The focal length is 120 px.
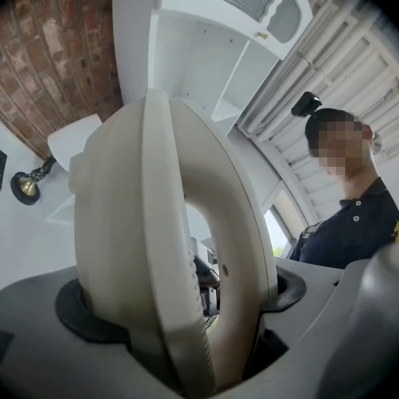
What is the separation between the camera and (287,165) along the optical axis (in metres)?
1.501

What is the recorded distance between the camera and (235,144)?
4.779 feet

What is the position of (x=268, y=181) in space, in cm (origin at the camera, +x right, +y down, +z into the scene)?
(91.2, -22.8, 146.0)

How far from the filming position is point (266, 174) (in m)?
1.489

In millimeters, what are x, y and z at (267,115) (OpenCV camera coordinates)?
(826, -976, 1136)

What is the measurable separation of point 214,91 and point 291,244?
2333mm

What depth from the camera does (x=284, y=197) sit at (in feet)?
5.001

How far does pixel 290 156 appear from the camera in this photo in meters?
1.455

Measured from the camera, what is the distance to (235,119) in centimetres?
72.0

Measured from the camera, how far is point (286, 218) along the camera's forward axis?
166.3 centimetres

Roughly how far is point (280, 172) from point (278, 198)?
0.397 meters

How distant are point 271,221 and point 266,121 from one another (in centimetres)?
144.0

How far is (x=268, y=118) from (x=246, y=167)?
67.4 cm

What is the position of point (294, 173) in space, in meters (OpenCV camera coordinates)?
(1.400, -0.377, 1.499)

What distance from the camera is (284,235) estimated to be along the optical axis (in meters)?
1.771

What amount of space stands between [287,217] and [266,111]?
4.875ft

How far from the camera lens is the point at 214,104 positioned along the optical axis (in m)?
0.449
